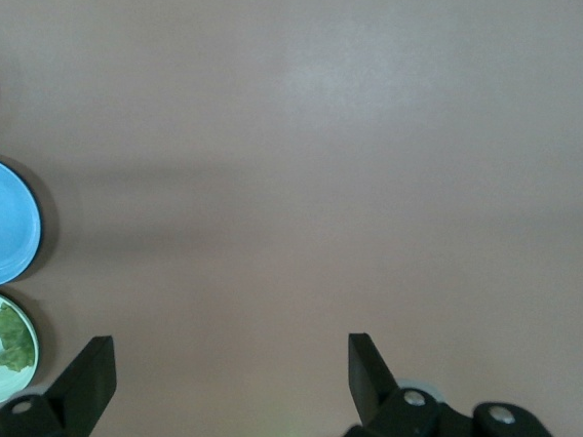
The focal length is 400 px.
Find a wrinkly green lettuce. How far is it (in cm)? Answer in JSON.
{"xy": [17, 355], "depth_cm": 59.3}
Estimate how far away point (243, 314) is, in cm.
60.9
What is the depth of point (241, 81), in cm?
53.8
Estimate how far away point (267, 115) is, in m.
0.547
